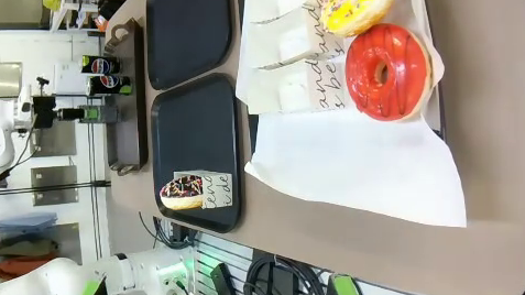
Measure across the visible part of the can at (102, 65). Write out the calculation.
True size ≈ 10.9 cm
Edge pixels: (82, 64), (121, 66)
Size in the image = √((121 − 82)² + (66 − 64)²) = 39 px
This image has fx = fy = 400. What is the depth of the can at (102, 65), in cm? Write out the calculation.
Distance = focal length × true size / size in the image = 400 × 10.9 / 39 = 111.8 cm
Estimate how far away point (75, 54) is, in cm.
405.1
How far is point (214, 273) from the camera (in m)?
0.984
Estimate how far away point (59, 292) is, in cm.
99.0
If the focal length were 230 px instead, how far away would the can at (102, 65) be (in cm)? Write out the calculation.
Distance = focal length × true size / size in the image = 230 × 10.9 / 39 = 64.3 cm
